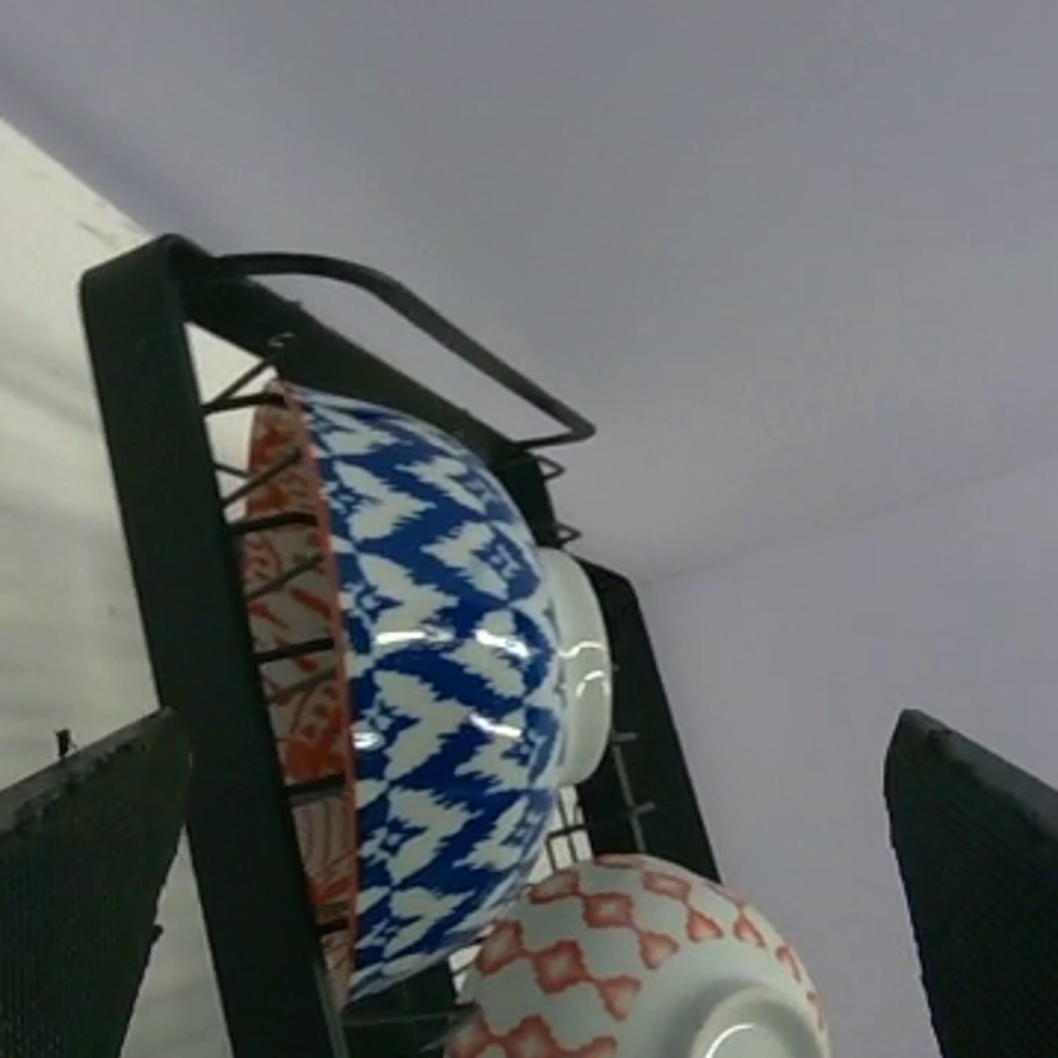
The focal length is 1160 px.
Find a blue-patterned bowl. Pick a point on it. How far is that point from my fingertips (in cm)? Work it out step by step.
Where the fingertips would meet: at (521, 788), depth ~ 14.8 cm
Blue-patterned bowl: at (444, 610), depth ~ 17.6 cm
Ahead = object depth - fingertip depth = 17.6 - 14.8 = 2.8 cm
Right of the fingertips ~ -1.3 cm
Down from the fingertips ~ -2.3 cm
Straight-line distance = sqrt(ahead**2 + right**2 + down**2) = sqrt(2.8**2 + (-1.3)**2 + (-2.3)**2) = 3.8 cm
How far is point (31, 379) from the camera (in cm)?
35.3
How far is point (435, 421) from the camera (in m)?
0.32
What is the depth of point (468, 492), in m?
0.19
